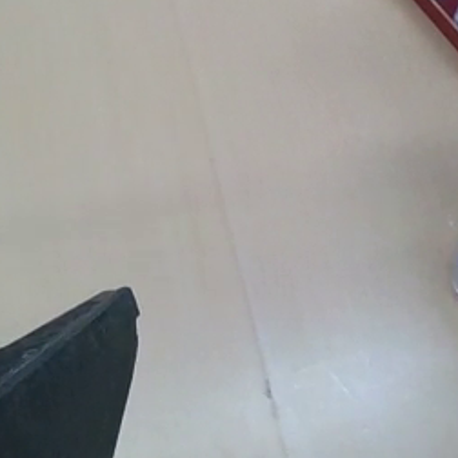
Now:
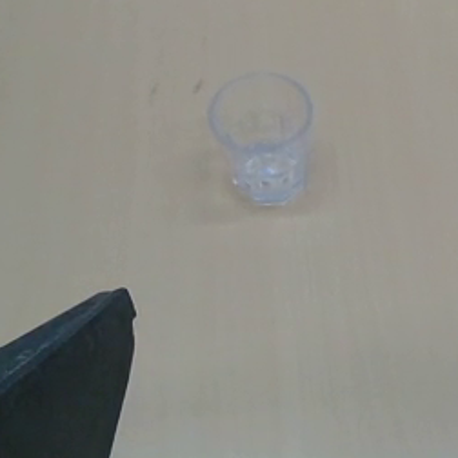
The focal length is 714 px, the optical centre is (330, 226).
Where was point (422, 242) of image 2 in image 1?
[29, 190]
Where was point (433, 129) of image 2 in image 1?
[48, 47]
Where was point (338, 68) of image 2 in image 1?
out of view
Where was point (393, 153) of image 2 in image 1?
out of view
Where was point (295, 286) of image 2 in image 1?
out of view
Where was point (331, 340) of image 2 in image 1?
out of view
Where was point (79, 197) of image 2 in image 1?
out of view
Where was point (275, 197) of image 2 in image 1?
out of view
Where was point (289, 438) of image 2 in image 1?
out of view
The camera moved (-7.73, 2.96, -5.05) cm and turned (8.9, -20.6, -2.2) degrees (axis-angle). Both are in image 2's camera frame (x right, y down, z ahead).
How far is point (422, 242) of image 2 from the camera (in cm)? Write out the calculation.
Match in image 1: (29, 190)
Lens distortion: small
With the camera's turn undone = (29, 190) rotated by (-8.9, 20.6, 2.2) degrees = (301, 295)
Parallax in x = 301 − 422 = -121 px
Pixels from centre = 301 − 330 = -29 px
Depth = (focal length × move right − pixels from centre × move ahead) ÷ parallax = (714 × (-7.73) − (-29) × (-5.05)) ÷ (-121) = (-5519.22 − 146.45) ÷ (-121) = -5665.67 ÷ (-121) = 46.8 cm
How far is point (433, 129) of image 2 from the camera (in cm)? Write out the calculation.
Match in image 1: (48, 47)
Lens distortion: small
With the camera's turn undone = (48, 47) rotated by (-8.9, 20.6, 2.2) degrees = (326, 165)
Parallax in x = 326 − 433 = -107 px
Pixels from centre = 326 − 330 = -4 px
Depth = (focal length × move right − pixels from centre × move ahead) ÷ parallax = (714 × (-7.73) − (-4) × (-5.05)) ÷ (-107) = (-5519.22 − 20.2) ÷ (-107) = -5539.42 ÷ (-107) = 51.8 cm
